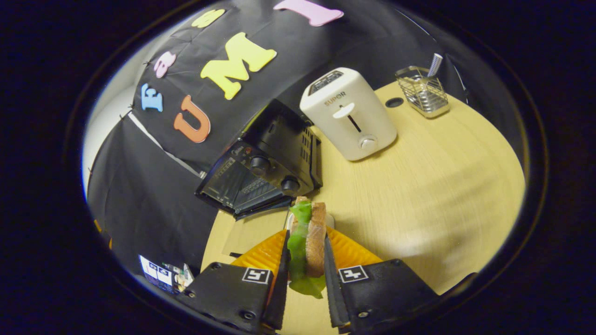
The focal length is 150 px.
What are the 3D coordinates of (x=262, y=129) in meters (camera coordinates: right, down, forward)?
(-0.063, -0.081, 0.242)

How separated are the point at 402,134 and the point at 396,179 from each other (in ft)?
0.38

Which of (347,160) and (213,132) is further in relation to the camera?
(213,132)

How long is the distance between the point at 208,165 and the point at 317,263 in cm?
115.0

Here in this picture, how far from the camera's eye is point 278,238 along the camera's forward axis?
0.12 metres

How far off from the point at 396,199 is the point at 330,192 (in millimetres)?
137

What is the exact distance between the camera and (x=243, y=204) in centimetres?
42.4

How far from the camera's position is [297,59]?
42.4 centimetres

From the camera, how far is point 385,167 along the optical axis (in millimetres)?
234

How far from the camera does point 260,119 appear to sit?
0.25 meters

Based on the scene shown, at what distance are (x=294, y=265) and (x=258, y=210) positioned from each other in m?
0.30

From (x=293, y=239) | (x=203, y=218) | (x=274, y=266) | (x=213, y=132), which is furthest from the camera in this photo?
(x=203, y=218)

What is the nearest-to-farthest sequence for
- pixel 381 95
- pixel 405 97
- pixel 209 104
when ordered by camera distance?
pixel 405 97, pixel 381 95, pixel 209 104

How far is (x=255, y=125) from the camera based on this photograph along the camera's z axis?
0.764 ft

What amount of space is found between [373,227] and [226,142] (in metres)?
0.87

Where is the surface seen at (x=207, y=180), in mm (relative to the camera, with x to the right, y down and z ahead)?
(-236, 29, 335)

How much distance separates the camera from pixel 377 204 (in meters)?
0.20

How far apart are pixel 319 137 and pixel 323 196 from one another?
22.8cm

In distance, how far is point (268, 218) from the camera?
1.242ft

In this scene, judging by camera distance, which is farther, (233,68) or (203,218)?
(203,218)

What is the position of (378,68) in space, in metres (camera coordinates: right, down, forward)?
(0.304, -0.447, 0.381)

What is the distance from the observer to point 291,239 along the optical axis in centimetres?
11.3

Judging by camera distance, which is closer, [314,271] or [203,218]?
[314,271]
